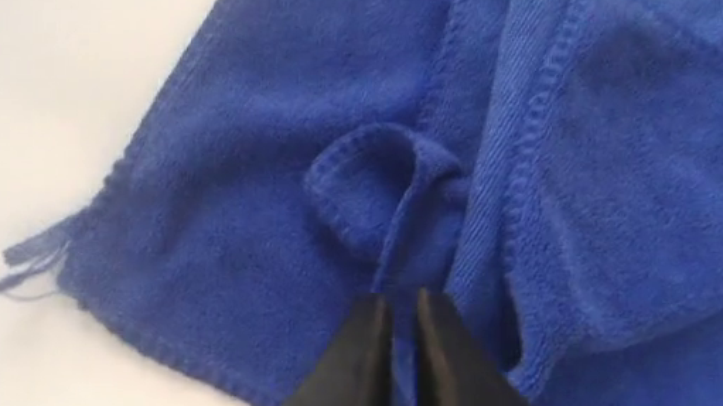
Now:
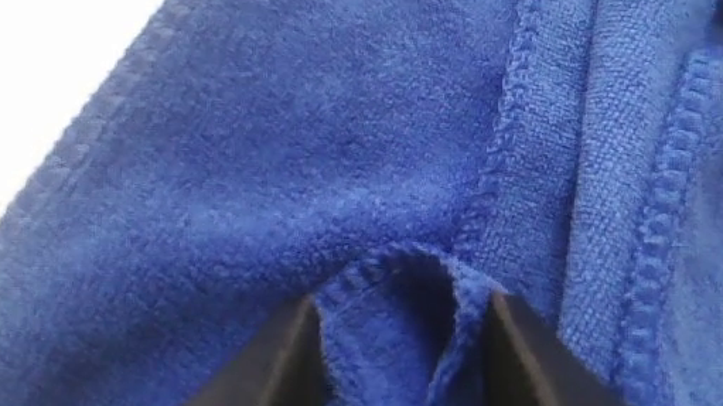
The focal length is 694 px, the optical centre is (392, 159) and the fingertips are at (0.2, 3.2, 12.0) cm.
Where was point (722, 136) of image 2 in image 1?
[594, 38]
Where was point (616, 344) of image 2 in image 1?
[506, 173]
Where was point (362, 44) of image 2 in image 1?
out of view
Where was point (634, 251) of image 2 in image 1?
[523, 116]
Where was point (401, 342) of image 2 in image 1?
[378, 183]
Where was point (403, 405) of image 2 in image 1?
[378, 218]
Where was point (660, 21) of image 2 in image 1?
out of view
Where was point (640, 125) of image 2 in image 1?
[532, 35]
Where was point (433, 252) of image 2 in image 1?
[400, 128]
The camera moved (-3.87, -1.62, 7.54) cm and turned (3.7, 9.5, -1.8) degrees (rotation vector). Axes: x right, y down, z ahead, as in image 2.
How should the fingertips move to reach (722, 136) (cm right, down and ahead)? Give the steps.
Match in image 1: (594, 38)
Lens distortion: small
With the camera's turn undone = (594, 38) rotated by (-3.7, -9.5, 1.8) degrees = (475, 91)
Shift in x = 475 − 722 = -247 px
Pixels from centre = 475 − 392 = 83 px
Depth = (focal length × move right − pixels from centre × move ahead) ÷ shift = (694 × (-3.87) − 83 × 7.54) ÷ (-247) = (-2685.78 − 625.82) ÷ (-247) = -3311.6 ÷ (-247) = 13.4 cm
Right of the camera = (x − centre x) × depth ÷ focal length = (722 − 392) × 13.4 ÷ 694 = 6.4 cm
Down from the camera = (y − centre y) × depth ÷ focal length = (136 − 159) × 13.4 ÷ 694 = -0.4 cm
From the fingertips = (right, down, depth) − fingertips = (6.4, -0.4, 13.4) − (0.2, 3.2, 12.0) = (6.2, -3.6, 1.4) cm
Between the fingers? no
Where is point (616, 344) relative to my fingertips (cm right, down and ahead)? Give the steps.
Match in image 1: (506, 173)
Lens distortion: small
With the camera's turn undone = (506, 173) rotated by (-3.7, -9.5, 1.8) degrees = (389, 219)
Shift in x = 389 − 616 = -227 px
Pixels from centre = 389 − 392 = -3 px
Depth = (focal length × move right − pixels from centre × move ahead) ÷ shift = (694 × (-3.87) − (-3) × 7.54) ÷ (-227) = (-2685.78 − (-22.62)) ÷ (-227) = -2663.16 ÷ (-227) = 11.7 cm
Right of the camera = (x − centre x) × depth ÷ focal length = (616 − 392) × 11.7 ÷ 694 = 3.8 cm
Down from the camera = (y − centre y) × depth ÷ focal length = (344 − 159) × 11.7 ÷ 694 = 3.1 cm
From the fingertips = (right, down, depth) − fingertips = (3.8, 3.1, 11.7) − (0.2, 3.2, 12.0) = (3.6, -0.1, -0.3) cm
Between the fingers? maybe
